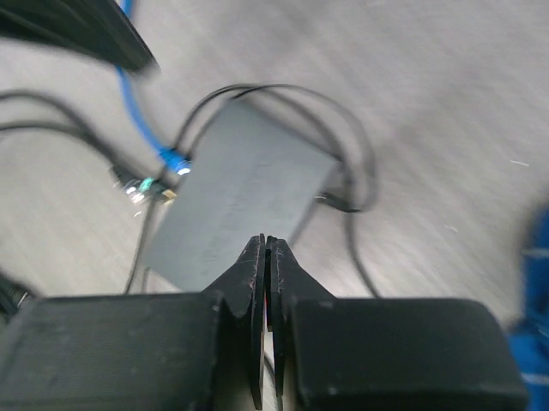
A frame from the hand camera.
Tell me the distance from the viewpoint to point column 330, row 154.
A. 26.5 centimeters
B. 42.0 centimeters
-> A. 26.5 centimeters
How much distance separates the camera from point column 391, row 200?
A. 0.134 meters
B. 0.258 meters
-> B. 0.258 meters
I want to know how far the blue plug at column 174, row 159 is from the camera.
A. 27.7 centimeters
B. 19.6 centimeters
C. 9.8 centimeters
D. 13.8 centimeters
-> A. 27.7 centimeters
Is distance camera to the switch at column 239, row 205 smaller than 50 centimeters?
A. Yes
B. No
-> A. Yes
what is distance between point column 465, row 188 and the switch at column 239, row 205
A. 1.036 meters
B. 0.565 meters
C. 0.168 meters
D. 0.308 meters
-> C. 0.168 meters
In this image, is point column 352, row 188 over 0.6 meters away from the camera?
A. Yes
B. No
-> B. No
